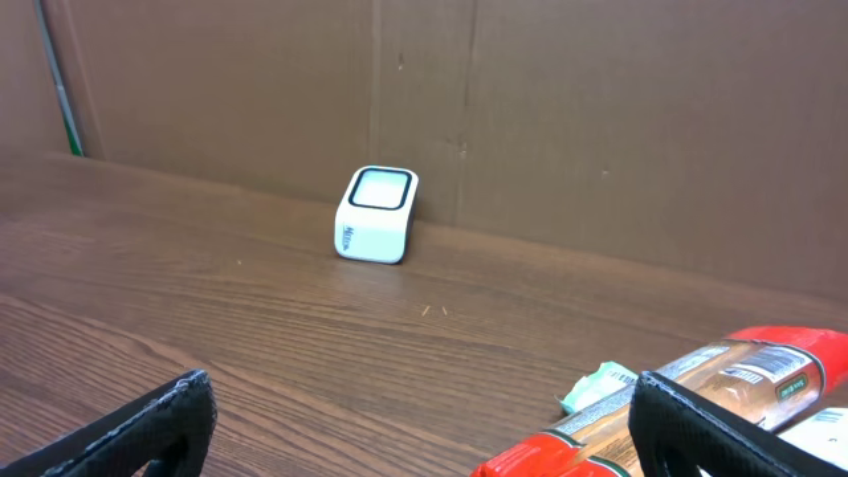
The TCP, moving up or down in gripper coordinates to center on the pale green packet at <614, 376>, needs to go 17.6 cm down.
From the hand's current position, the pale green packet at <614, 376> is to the right.
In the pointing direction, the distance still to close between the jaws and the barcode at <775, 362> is 15.3 cm.
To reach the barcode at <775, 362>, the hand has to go right.
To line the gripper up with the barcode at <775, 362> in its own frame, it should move 23.6 cm right and 12.2 cm down.
